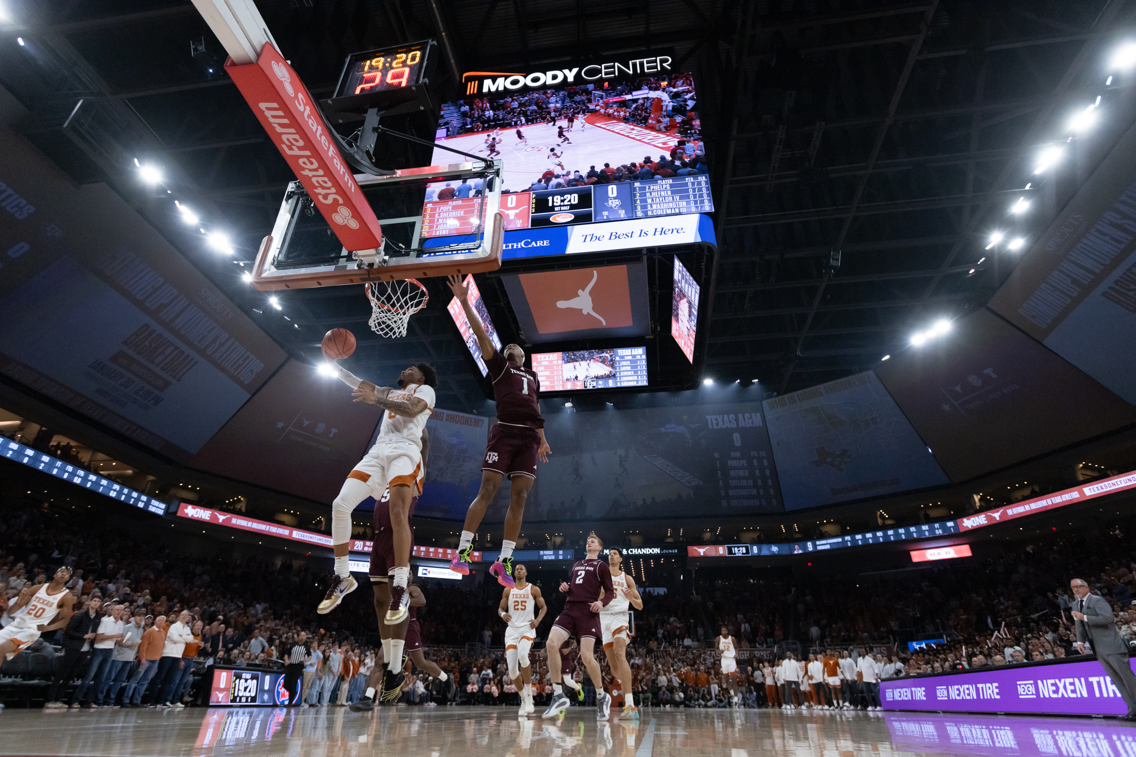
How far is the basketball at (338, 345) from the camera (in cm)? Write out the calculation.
Edges: (321, 344), (355, 344)
Real size: about 27.0 cm
Size in the image = 355 - 321 = 34 px
Focal length: about 590 px
Distance = focal length * real size / size in the image = 590 * 27.0 / 34 = 468.5 cm
